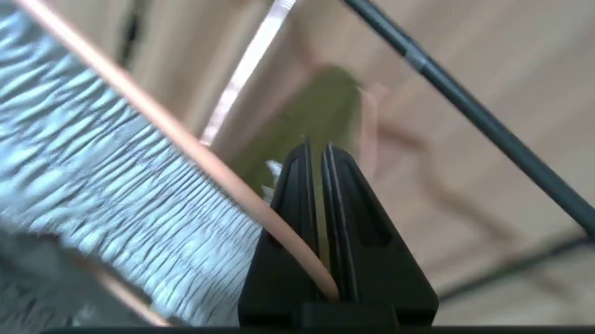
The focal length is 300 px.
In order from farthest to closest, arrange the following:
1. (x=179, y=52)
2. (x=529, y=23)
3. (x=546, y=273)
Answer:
(x=179, y=52) → (x=546, y=273) → (x=529, y=23)

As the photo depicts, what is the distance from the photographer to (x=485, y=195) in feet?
1.841

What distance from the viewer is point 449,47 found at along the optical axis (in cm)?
49.6

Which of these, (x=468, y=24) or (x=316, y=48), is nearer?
(x=468, y=24)

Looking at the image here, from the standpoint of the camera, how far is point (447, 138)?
1.795ft

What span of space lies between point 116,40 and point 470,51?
2.843 feet

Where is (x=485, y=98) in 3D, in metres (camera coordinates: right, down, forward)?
(0.312, -0.116, 0.502)

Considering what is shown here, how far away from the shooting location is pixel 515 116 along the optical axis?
49.4 centimetres

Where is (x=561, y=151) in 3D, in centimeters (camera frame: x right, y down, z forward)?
(42.6, -2.8, 48.7)

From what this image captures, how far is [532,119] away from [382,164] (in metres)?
0.257

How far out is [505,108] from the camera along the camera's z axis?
1.623 ft

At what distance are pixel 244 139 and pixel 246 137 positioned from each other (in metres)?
0.011

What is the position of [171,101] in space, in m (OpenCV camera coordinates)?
(-0.358, -0.192, 0.862)

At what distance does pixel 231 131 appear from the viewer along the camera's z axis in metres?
0.780

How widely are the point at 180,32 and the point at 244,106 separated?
235 millimetres

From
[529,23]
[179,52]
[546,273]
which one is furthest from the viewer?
[179,52]

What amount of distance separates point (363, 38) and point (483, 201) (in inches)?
14.79

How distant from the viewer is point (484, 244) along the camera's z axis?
0.596 metres

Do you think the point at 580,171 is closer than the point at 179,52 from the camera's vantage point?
Yes

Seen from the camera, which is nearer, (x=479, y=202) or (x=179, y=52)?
(x=479, y=202)

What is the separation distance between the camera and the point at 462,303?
67.6 centimetres

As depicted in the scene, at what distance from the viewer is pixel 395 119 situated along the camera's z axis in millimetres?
572

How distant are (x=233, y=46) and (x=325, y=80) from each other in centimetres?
23.6
